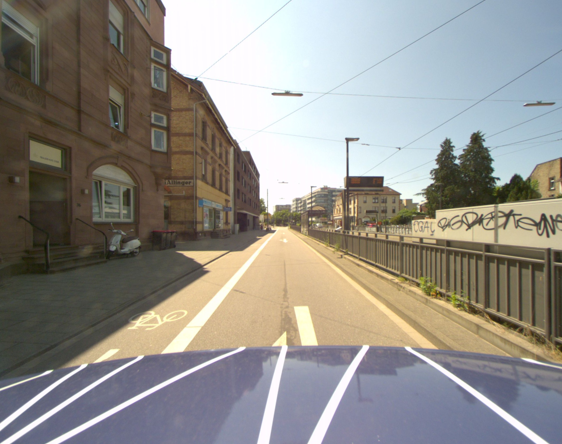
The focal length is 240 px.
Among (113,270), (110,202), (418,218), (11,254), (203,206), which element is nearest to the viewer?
(11,254)

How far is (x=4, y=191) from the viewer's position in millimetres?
6305

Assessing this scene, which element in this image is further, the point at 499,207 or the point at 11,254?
the point at 499,207

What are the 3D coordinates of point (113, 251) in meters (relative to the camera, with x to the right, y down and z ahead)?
(-6.27, 1.13, 9.10)

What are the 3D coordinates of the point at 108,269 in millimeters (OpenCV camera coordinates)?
(-5722, 1593, 8055)

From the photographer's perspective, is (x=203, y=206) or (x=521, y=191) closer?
(x=203, y=206)

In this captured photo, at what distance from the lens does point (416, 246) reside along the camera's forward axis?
436cm

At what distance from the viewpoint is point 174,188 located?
20.4m

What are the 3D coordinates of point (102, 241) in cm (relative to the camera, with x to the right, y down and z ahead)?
(-628, 69, 855)

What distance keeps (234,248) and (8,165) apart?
37.0ft

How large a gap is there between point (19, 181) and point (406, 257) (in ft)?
32.7

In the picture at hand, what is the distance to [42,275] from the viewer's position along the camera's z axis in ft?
21.3

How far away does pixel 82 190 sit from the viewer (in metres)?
8.74

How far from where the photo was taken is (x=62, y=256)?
763 centimetres

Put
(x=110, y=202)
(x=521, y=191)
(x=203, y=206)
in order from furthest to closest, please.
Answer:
1. (x=521, y=191)
2. (x=203, y=206)
3. (x=110, y=202)

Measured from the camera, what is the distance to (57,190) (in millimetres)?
8194

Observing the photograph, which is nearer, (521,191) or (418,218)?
(521,191)

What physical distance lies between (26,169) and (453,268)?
34.4 ft

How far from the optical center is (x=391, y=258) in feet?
18.1

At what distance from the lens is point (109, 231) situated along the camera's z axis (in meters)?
10.2

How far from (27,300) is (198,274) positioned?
4056 millimetres

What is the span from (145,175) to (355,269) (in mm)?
11410

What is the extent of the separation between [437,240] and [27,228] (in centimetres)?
976
